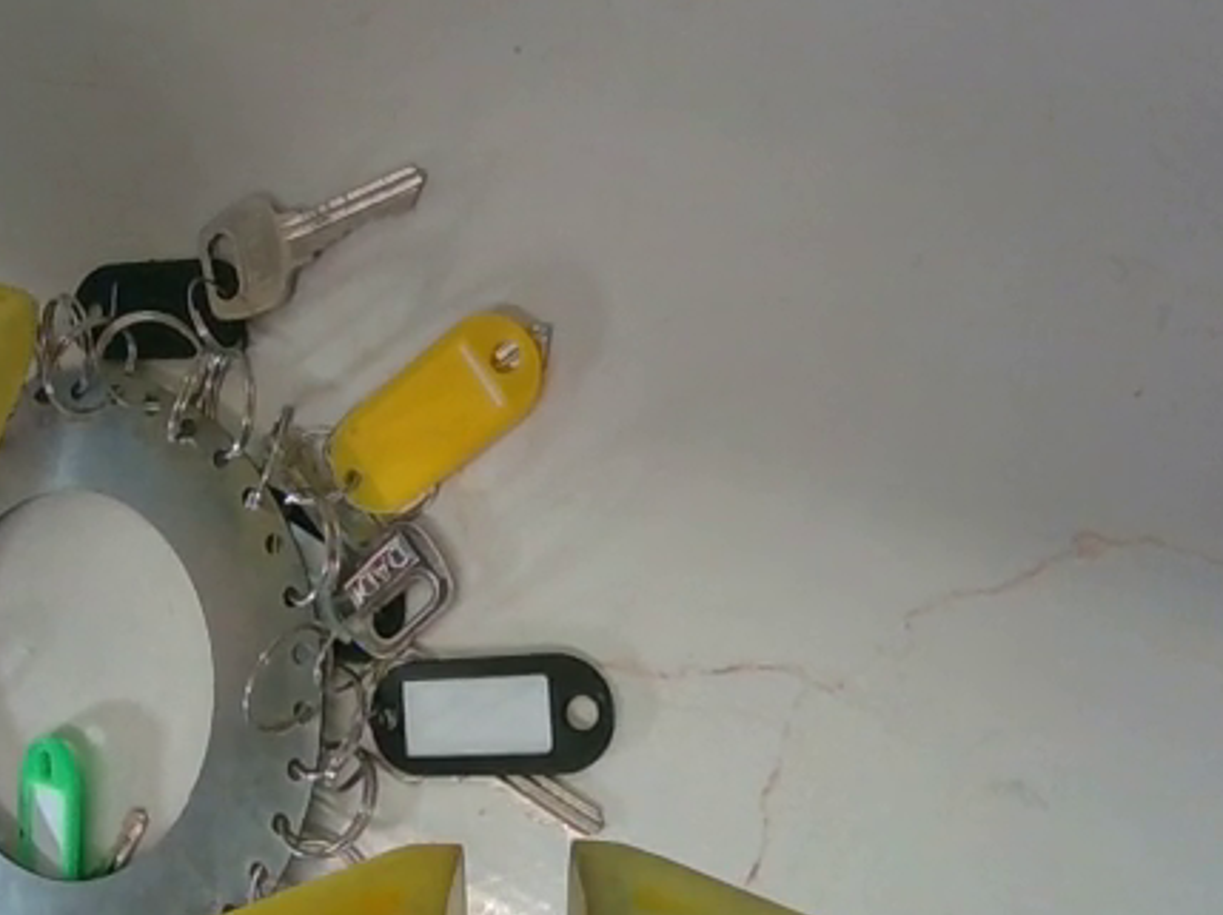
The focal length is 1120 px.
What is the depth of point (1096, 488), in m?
0.170
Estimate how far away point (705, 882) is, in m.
0.082
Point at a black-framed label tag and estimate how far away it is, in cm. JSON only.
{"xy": [494, 714], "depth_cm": 20.9}
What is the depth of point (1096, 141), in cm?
17.1
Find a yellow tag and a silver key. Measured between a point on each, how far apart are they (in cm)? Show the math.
Yellow tag: at (437, 406), depth ~ 21.2 cm
Silver key: at (295, 223), depth ~ 23.2 cm
Gap in the image plane ~ 5.0 cm
Depth gap = 23.2 - 21.2 = 2.0 cm
Total distance = sqrt(gap in the image plane**2 + depth gap**2) = sqrt(5.0**2 + 2.0**2) = 5.4 cm
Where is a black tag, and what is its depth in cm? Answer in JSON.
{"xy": [132, 286], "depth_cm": 24.7}
